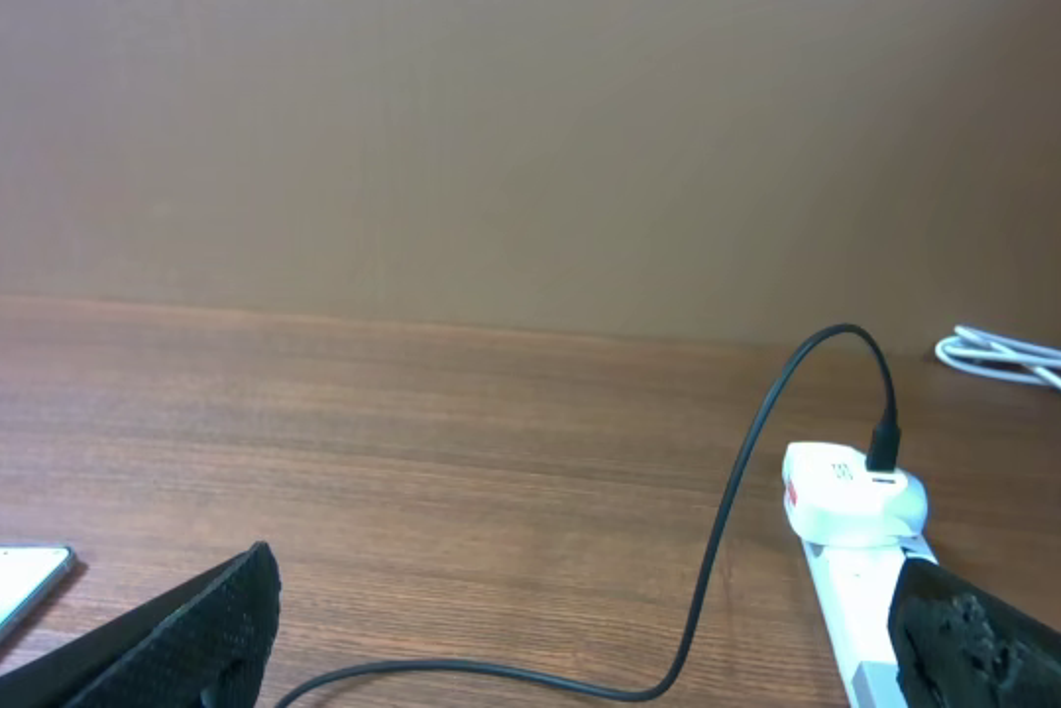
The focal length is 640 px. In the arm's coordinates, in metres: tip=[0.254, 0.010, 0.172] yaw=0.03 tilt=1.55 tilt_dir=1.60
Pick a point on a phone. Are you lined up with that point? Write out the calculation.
Phone: pixel (14, 573)
Spot straight below the gripper: below the image
Error right in the image: about -0.279 m
Error up in the image: about 0.165 m
Image right, in the arm's axes = (cos(yaw), sin(yaw)) = (cos(0.03), sin(0.03)) = (1.000, 0.030)
Image up, in the arm's axes = (-sin(yaw), cos(yaw)) = (-0.030, 1.000)
Move = error right * image right + error up * image up = -0.279 * (1.000, 0.030) + 0.165 * (-0.030, 1.000) = (-0.284, 0.157) m
Target = tip + move = (0.254, 0.010) + (-0.284, 0.157) = (-0.030, 0.167) m
Length of the move = sqrt((-0.284)^2 + 0.157^2) = 0.325 m
Lined up (within 0.02 m)? 0.325 >= 0.02, so no
